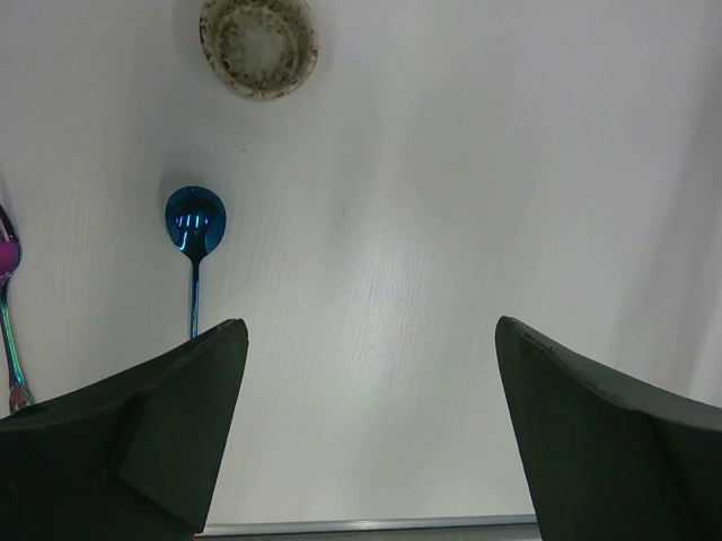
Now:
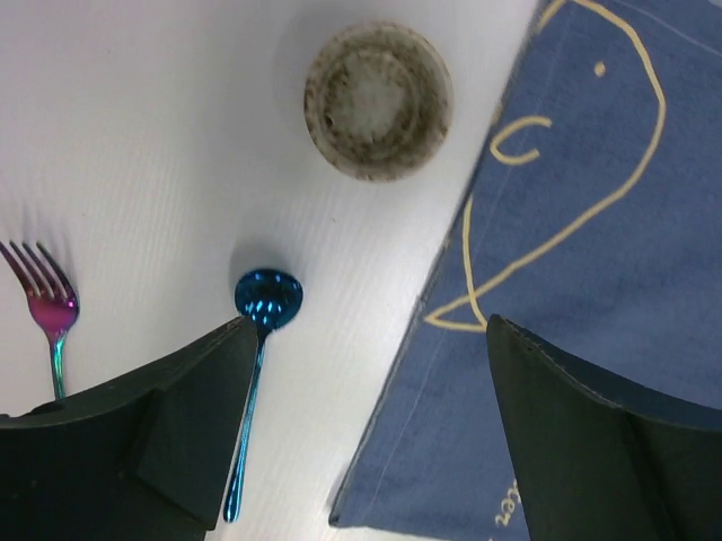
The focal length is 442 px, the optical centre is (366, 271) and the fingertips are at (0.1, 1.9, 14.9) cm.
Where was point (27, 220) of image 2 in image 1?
out of view
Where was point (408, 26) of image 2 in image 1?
out of view
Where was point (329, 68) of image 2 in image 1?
[219, 18]
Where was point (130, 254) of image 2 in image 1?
[65, 190]
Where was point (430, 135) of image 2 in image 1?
[306, 60]
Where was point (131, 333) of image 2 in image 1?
[74, 269]
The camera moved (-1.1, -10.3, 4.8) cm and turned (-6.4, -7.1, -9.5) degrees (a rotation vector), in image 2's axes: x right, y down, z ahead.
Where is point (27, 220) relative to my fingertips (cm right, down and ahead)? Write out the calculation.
In image 1: out of view, so can't triangulate
Depth ≈ 23.6 cm
Right of the camera ≈ -18.4 cm
Down from the camera ≈ -2.8 cm
From the fingertips = (right, down, depth) - fingertips = (-18.4, -2.8, 23.6) - (0.1, 1.9, 14.9) = (-18.5, -4.7, 8.7) cm
Would closing now pinch that exact spot? no
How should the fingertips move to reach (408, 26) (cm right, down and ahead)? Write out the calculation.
In image 1: out of view, so can't triangulate
Depth ≈ 23.3 cm
Right of the camera ≈ 2.2 cm
Down from the camera ≈ -13.1 cm
From the fingertips = (right, down, depth) - fingertips = (2.2, -13.1, 23.3) - (0.1, 1.9, 14.9) = (2.1, -15.0, 8.4) cm
Would closing now pinch that exact spot? no
